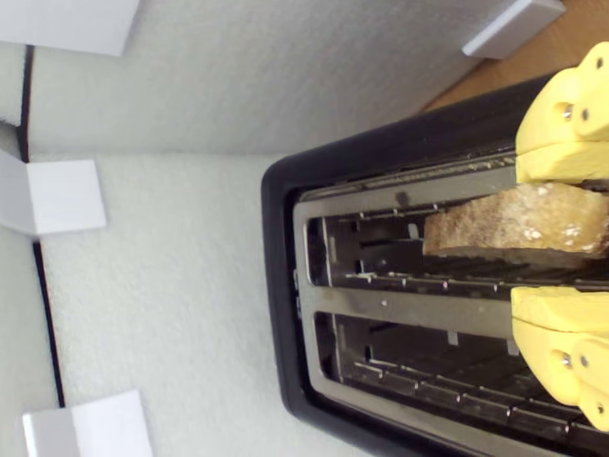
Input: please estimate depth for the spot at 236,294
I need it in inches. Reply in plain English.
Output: Estimated at 18.6in.
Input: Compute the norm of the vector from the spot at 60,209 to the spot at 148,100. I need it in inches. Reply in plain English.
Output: About 4.9in apart.
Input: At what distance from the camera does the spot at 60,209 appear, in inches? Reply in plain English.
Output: It's 16.3in away.
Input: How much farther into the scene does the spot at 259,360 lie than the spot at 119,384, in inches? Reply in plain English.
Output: It's 2.7in deeper.
